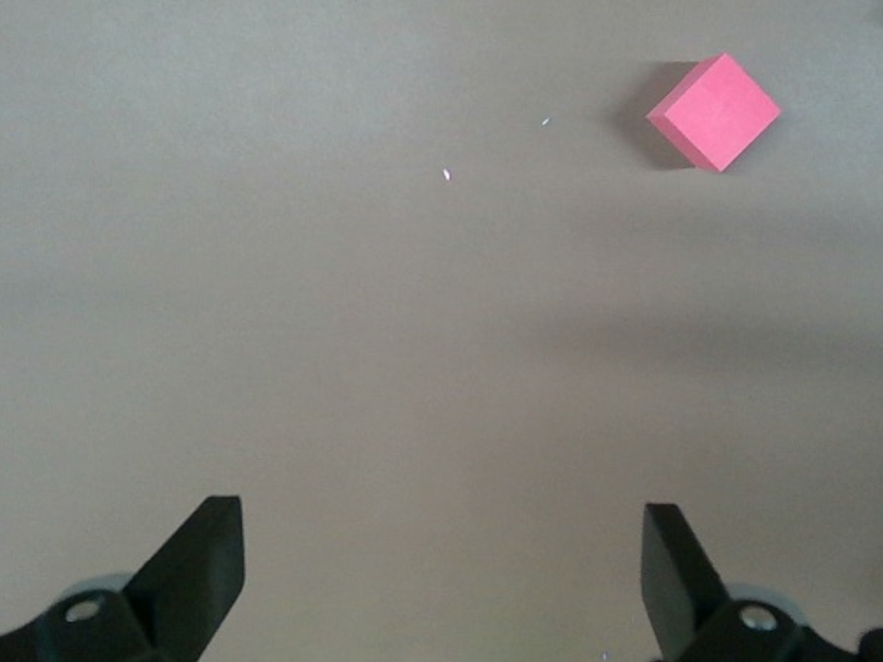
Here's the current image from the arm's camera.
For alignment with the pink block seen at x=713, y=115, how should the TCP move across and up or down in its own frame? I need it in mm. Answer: 173 mm to the right, 152 mm up
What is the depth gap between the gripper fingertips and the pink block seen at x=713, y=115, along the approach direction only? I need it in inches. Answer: 13.3 in
